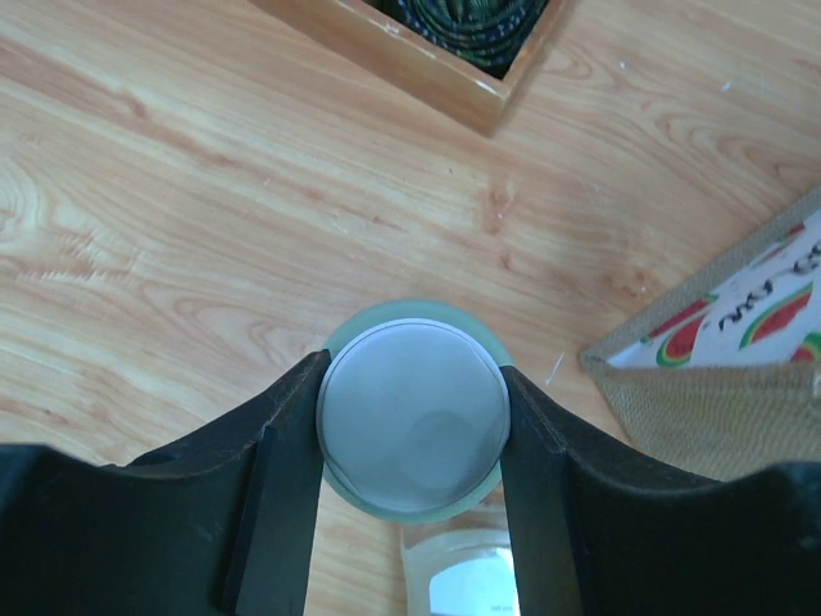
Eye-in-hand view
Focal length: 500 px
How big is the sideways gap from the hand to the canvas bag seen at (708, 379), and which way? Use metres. Right 0.116m
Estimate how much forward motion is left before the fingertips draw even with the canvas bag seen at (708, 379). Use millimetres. 28mm
